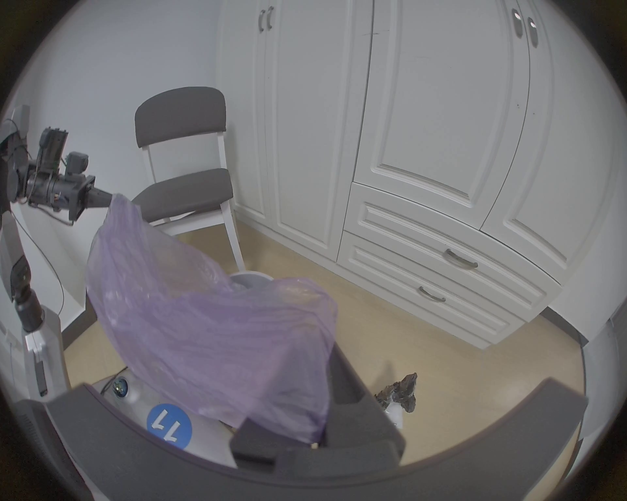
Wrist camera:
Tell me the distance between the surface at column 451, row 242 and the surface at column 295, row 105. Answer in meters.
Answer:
0.656m
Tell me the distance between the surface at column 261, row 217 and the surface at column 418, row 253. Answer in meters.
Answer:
0.778m
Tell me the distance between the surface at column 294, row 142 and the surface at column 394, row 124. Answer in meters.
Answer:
0.347m
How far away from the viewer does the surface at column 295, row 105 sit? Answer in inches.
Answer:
18.0in
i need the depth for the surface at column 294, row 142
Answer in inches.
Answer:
21.4in
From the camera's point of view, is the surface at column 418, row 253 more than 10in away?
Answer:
yes
